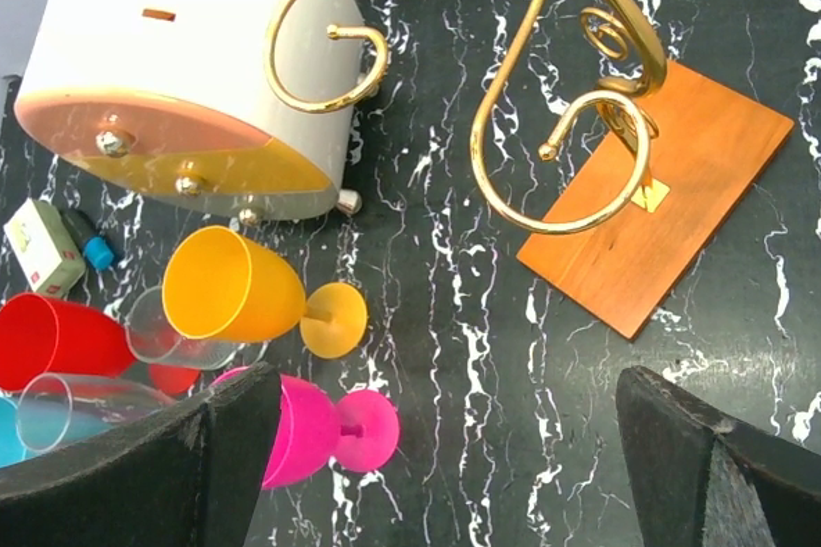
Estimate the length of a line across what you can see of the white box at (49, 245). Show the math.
Real size ≈ 6.7 cm
Edges: (18, 261), (69, 236)
Size in pixels = √((69 - 18)² + (261 - 236)²) = 57 px
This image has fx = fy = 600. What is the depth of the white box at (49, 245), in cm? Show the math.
Depth = focal length · real size / size in pixels = 600 · 6.7 / 57 = 70.5 cm
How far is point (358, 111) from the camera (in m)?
0.63
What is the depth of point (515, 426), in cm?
50.8
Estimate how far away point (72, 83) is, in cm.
39.6
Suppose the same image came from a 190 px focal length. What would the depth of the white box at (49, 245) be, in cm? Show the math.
Depth = focal length · real size / size in pixels = 190 · 6.7 / 57 = 22.3 cm
